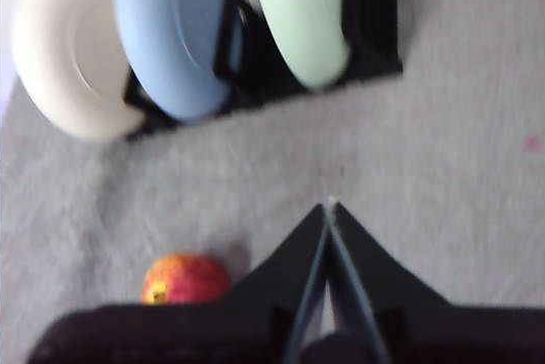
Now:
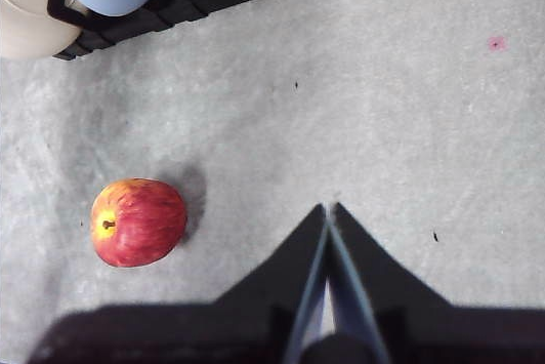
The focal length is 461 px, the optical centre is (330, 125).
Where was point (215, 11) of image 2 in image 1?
[271, 104]
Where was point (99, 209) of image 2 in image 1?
[151, 281]
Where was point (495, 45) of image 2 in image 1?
[530, 145]
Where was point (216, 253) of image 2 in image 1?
hidden
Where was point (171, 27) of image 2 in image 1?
[229, 115]
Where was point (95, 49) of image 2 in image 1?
[156, 132]
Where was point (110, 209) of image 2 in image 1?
[161, 282]
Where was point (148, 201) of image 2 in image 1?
[196, 275]
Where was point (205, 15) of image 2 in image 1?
[261, 107]
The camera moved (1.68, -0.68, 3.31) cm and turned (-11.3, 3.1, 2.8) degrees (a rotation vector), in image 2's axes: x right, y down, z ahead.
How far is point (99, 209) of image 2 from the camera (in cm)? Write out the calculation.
In image 1: (151, 281)
Lens distortion: small
With the camera's turn undone = (151, 281) rotated by (11.3, -3.1, -2.8) degrees = (136, 196)
Shift in x = 136 - 99 = 37 px
Pixels from centre = 136 - 330 = -194 px
Depth = (focal length * move right - pixels from centre * move ahead) / shift = (461 * 1.68 - (-194) * 3.31) / 37 = (774.48 - (-642.14)) / 37 = 1416.62 / 37 = 38.3 cm
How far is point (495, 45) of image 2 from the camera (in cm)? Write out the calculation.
In image 1: (530, 145)
Lens distortion: small
With the camera's turn undone = (530, 145) rotated by (11.3, -3.1, -2.8) degrees = (502, 45)
Shift in x = 502 - 495 = 7 px, too small to triangulate
Depth by eye ≈ 30.3 cm
